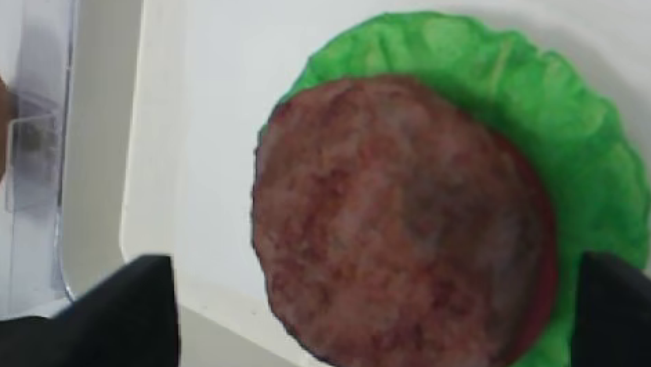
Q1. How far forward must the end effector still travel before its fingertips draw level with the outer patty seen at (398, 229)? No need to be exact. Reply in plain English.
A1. In the pointing direction, the distance still to close between the jaws and the outer patty seen at (398, 229) is 0.04 meters.

